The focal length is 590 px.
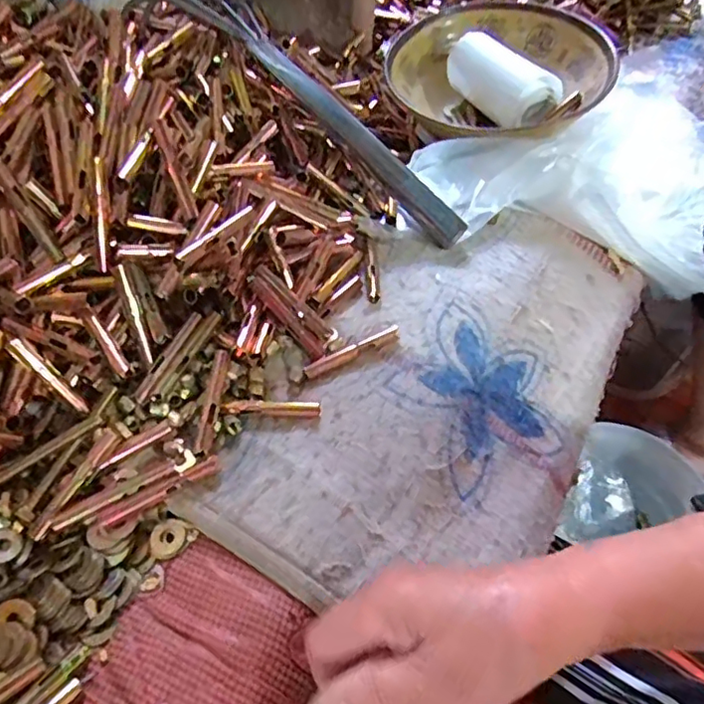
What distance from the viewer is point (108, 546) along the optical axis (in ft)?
1.02

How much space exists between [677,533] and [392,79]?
455 mm

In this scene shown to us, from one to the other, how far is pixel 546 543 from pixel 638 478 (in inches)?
18.20

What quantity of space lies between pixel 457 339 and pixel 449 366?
0.02 metres

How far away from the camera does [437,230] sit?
0.45 meters

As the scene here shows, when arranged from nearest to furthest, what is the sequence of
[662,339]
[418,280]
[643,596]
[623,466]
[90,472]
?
[643,596] < [90,472] < [418,280] < [623,466] < [662,339]

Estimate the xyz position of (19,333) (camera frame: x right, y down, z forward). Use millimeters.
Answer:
(-199, -11, 353)

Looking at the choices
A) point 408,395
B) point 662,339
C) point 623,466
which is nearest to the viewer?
point 408,395

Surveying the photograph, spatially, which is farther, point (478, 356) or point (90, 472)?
point (478, 356)

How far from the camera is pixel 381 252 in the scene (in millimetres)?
442

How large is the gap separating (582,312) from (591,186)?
114 millimetres

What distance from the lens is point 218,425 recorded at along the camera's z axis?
13.92 inches

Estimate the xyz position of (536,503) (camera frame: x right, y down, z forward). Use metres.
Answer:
(0.114, 0.093, 0.363)

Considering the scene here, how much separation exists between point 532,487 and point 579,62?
394 millimetres

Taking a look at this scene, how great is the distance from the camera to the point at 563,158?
18.29 inches

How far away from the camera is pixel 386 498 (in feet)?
1.09

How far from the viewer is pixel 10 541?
12.49 inches

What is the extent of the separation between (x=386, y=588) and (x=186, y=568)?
0.373ft

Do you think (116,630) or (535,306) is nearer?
(116,630)

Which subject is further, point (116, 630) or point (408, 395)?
point (408, 395)

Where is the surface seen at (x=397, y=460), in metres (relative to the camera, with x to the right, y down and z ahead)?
(0.027, 0.064, 0.345)

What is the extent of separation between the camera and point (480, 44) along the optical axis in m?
0.52

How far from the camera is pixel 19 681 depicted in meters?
0.27
